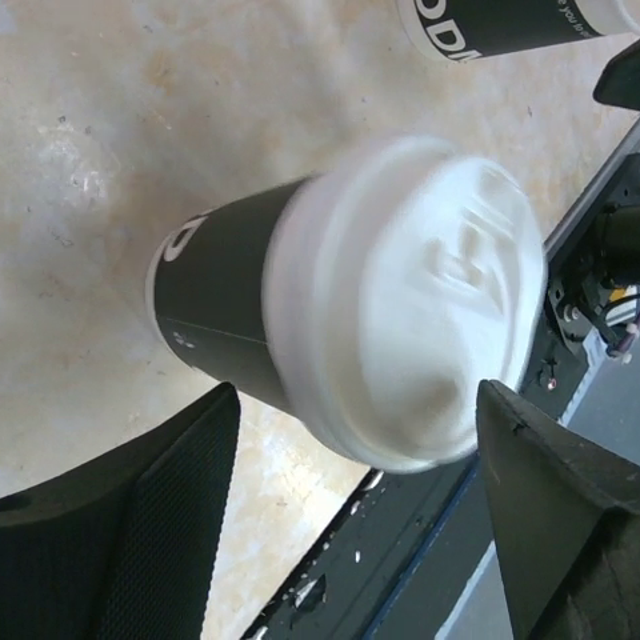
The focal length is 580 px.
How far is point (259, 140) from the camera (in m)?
0.24
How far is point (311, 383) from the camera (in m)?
0.13
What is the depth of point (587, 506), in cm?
7.7
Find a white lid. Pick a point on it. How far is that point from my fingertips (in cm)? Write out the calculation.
Where the fingertips would meet: at (357, 395), depth ≈ 14.9 cm
White lid: at (404, 276), depth ≈ 12.9 cm
Ahead = object depth - fingertip depth = 12.9 - 14.9 = -2.0 cm
Right of the fingertips ≈ 1.1 cm
Down from the fingertips ≈ -2.9 cm
Straight-line distance = √(ahead² + right² + down²) = √((-2.0)² + 1.1² + (-2.9)²) = 3.7 cm
